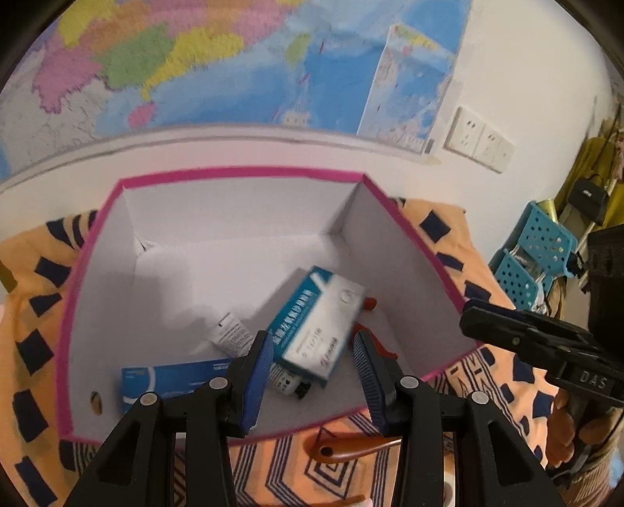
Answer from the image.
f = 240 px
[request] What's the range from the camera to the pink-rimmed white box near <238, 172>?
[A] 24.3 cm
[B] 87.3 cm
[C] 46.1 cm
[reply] A
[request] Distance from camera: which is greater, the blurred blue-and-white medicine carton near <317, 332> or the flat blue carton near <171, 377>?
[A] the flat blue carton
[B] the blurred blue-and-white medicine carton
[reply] B
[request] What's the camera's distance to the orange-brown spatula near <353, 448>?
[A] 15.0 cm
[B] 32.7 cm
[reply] A
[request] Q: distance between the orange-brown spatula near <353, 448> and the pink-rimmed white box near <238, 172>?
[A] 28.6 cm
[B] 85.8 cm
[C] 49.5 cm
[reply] A
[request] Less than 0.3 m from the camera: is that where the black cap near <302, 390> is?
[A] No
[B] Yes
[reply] B
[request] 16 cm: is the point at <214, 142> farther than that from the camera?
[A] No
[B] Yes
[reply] B
